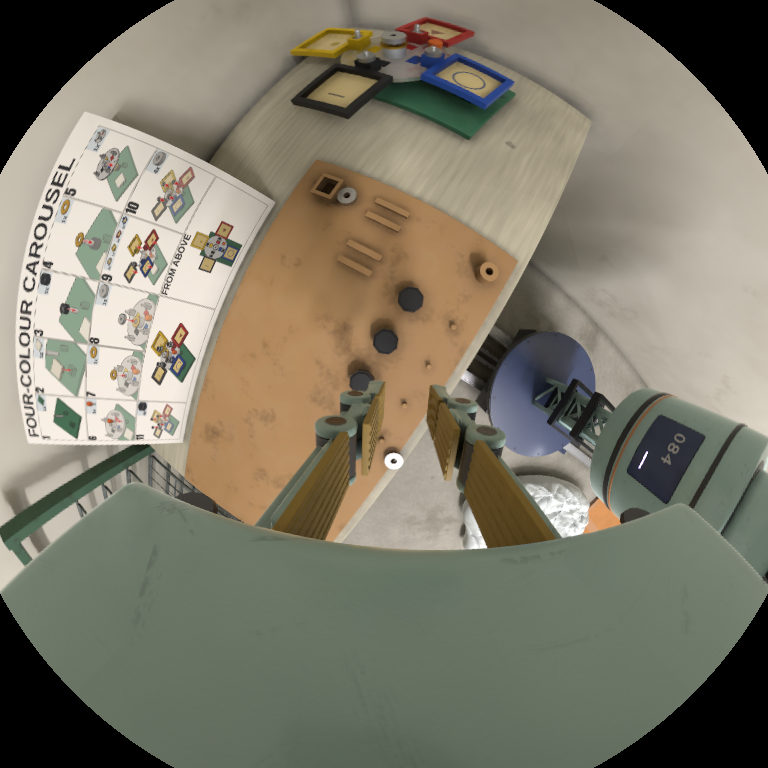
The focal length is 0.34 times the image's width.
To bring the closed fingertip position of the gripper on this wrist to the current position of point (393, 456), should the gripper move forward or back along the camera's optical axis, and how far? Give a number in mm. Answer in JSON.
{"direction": "forward", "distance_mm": 131}

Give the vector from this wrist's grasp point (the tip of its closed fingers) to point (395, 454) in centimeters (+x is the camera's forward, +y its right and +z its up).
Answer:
(13.0, -0.3, -7.0)

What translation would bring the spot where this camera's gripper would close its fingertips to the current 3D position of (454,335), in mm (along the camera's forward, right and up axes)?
(102, 66, 78)

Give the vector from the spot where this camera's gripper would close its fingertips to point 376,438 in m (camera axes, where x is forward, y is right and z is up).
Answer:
(-0.031, -0.022, -0.015)

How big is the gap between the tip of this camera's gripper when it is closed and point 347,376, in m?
0.139

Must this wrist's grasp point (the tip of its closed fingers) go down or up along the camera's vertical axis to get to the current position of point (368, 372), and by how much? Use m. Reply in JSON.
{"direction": "up", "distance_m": 0.034}

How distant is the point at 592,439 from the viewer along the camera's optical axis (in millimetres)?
521

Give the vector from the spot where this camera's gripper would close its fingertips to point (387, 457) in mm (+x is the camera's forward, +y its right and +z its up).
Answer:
(132, -13, -74)

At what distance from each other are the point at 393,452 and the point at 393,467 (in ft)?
0.070

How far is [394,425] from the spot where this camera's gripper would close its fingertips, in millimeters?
134

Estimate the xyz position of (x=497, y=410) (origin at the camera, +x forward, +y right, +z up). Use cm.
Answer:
(87.5, 40.3, -9.4)

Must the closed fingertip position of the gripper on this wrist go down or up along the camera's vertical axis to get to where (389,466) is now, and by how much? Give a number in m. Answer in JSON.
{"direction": "down", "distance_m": 0.087}

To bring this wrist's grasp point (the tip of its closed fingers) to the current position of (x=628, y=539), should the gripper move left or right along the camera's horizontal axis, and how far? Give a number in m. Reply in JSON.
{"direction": "right", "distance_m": 0.021}

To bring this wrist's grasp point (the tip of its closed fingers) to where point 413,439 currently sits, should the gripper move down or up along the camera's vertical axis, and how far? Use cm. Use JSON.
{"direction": "down", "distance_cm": 5.2}

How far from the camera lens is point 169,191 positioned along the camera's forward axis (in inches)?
6.54

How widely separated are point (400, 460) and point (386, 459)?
18 millimetres

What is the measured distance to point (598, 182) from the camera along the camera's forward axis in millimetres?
342

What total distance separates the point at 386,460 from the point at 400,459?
1.8 centimetres

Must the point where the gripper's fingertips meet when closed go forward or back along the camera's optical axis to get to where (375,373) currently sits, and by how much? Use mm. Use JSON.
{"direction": "forward", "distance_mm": 118}

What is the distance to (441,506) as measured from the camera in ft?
4.166
